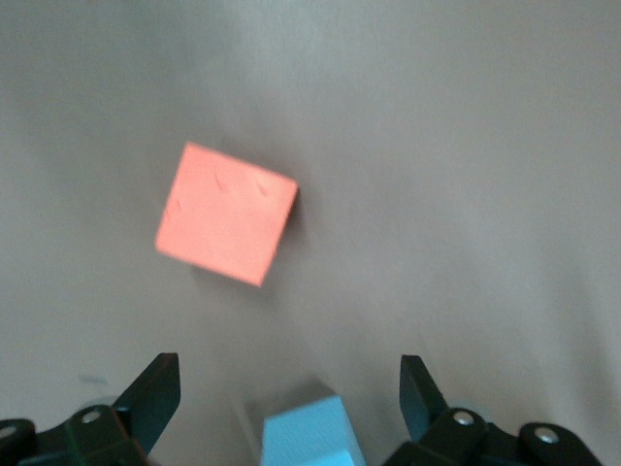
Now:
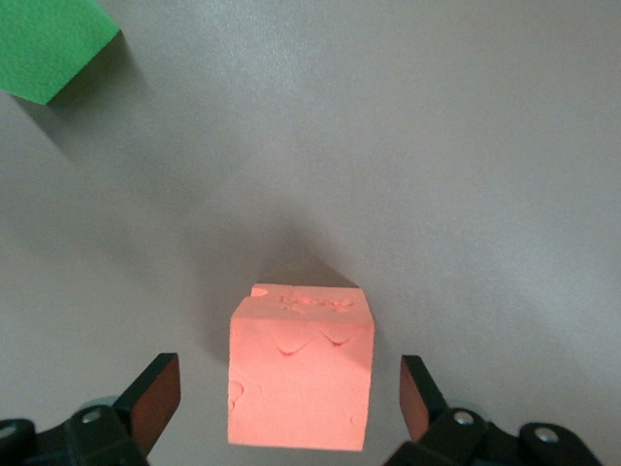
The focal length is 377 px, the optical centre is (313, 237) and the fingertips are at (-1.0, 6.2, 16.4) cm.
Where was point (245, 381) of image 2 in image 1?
[185, 197]
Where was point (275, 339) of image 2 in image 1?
[216, 169]
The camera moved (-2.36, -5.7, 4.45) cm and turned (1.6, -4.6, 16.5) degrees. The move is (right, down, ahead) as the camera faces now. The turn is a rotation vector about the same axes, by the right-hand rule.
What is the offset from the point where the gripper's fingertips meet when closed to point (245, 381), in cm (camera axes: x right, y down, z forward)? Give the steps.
Match in image 1: (185, 197)
Lens distortion: small
Corrected for the turn = (185, 197) rotated by (-1.6, 4.6, -16.5) degrees = (213, 241)
Shift in y = 241 - 381 = -140 px
Pixels from centre = 241 - 237 = 4 px
Depth = (focal length * move down - pixels from centre * move ahead) / shift = (377 * (-5.7) - 4 * 4.45) / (-140) = (-2148.9 - 17.8) / (-140) = -2166.7 / (-140) = 15.5 cm
Right of the camera = (x - centre x) * depth / focal length = (245 - 313) * 15.5 / 377 = -2.8 cm
Down from the camera = (y - centre y) * depth / focal length = (381 - 237) * 15.5 / 377 = 5.9 cm
From the fingertips = (right, down, depth) - fingertips = (-2.8, 5.9, 15.5) - (-1.0, 6.2, 16.4) = (-1.8, -0.3, -0.9) cm
Between the fingers? yes
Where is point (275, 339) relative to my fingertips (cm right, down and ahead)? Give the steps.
Match in image 1: (216, 169)
Lens distortion: small
Corrected for the turn = (216, 169) rotated by (-1.6, 4.6, -16.5) degrees = (234, 206)
Shift in y = 206 - 339 = -133 px
Pixels from centre = 206 - 237 = -31 px
Depth = (focal length * move down - pixels from centre * move ahead) / shift = (377 * (-5.7) - (-31) * 4.45) / (-133) = (-2148.9 - (-137.95)) / (-133) = -2010.95 / (-133) = 15.1 cm
Right of the camera = (x - centre x) * depth / focal length = (275 - 313) * 15.1 / 377 = -1.5 cm
Down from the camera = (y - centre y) * depth / focal length = (339 - 237) * 15.1 / 377 = 4.1 cm
From the fingertips = (right, down, depth) - fingertips = (-1.5, 4.1, 15.1) - (-1.0, 6.2, 16.4) = (-0.5, -2.1, -1.3) cm
Between the fingers? no
